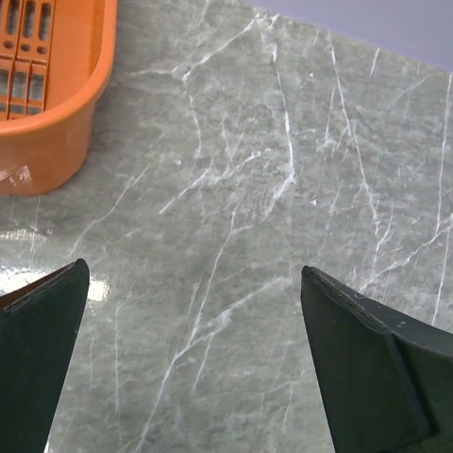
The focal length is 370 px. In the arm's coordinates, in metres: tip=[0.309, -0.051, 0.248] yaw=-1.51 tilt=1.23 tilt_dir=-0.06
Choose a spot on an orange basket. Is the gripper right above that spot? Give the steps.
Orange basket: at (8, 75)
Spot straight below the gripper: (128, 321)
Error right in the image: about -0.141 m
Error up in the image: about 0.234 m
Image right, in the arm's axes = (cos(yaw), sin(yaw)) = (cos(-1.51), sin(-1.51)) = (0.061, -0.998)
Image up, in the arm's axes = (-sin(yaw), cos(yaw)) = (0.998, 0.061)
Move = error right * image right + error up * image up = -0.141 * (0.061, -0.998) + 0.234 * (0.998, 0.061) = (0.225, 0.155) m
Goal = tip + move = (0.309, -0.051) + (0.225, 0.155) = (0.534, 0.104) m
Length of the move = sqrt(0.225^2 + 0.155^2) = 0.273 m
Lined up (within 0.02 m)? 0.273 >= 0.02, so no
